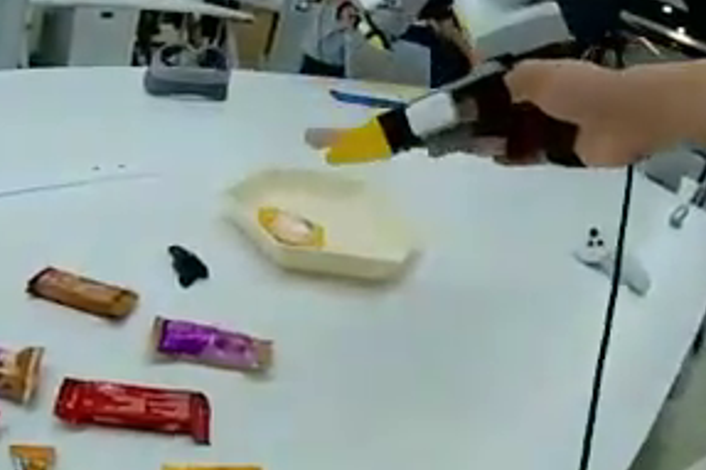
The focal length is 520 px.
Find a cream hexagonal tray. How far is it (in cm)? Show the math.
Position in the image: (362, 222)
Endpoints: (228, 209), (415, 235)
Size in the image = √((415 - 228)² + (235 - 209)²) = 189 px
Actual size ≈ 20.4 cm
Depth = focal length × actual size / size in the image = 520 × 20.4 / 189 = 56.1 cm
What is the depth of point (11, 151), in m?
0.522
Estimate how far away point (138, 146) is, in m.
0.640
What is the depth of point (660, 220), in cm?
115.8
